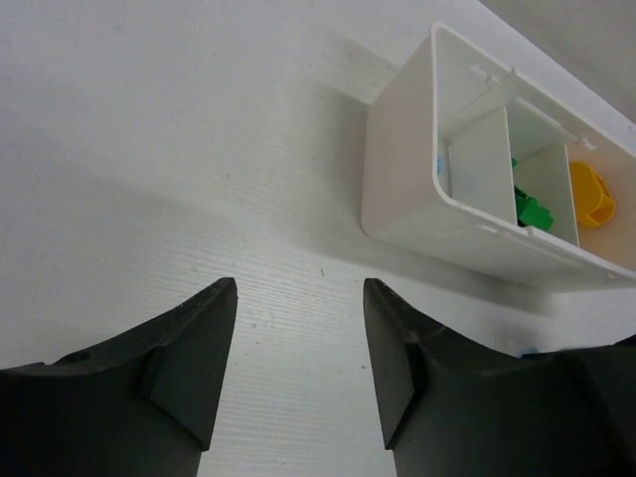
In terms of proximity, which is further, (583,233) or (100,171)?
(583,233)

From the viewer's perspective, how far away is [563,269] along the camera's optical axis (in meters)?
0.32

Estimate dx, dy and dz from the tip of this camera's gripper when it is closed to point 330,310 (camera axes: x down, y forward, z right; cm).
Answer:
(3.0, 12.4, 1.3)

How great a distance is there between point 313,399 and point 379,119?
21.8 centimetres

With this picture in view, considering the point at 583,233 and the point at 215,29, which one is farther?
the point at 583,233

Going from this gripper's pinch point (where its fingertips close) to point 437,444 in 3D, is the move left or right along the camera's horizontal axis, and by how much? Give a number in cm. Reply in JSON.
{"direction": "right", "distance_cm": 2.6}

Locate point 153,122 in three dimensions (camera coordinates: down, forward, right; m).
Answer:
(-0.077, 0.245, -0.106)

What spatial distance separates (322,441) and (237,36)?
0.971ft

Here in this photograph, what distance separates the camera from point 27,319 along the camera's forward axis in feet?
0.61

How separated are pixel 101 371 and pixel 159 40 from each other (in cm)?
26.6

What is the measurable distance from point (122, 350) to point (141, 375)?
0.01m

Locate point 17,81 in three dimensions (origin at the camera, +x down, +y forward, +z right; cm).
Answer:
(-8.9, 21.2, -16.7)

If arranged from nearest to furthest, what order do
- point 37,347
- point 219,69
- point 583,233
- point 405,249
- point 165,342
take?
point 165,342, point 37,347, point 219,69, point 405,249, point 583,233

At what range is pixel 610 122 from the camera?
62.3cm

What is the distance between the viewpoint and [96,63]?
0.24m

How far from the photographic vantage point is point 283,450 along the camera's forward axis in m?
0.23

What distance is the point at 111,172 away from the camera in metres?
0.23

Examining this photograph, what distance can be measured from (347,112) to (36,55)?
0.711 feet

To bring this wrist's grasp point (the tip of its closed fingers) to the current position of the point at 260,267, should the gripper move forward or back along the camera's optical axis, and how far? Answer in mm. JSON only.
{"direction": "forward", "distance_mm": 106}

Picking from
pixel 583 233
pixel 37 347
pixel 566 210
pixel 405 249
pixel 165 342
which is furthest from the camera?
pixel 583 233

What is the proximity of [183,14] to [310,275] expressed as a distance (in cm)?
20.8

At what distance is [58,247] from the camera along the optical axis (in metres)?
0.20

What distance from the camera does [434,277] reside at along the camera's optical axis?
33.3cm

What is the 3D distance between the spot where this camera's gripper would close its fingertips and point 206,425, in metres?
0.06

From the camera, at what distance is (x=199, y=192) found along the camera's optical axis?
9.77 inches

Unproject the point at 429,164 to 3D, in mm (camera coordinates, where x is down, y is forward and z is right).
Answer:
(-47, 229, 65)

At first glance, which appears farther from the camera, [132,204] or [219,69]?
[219,69]
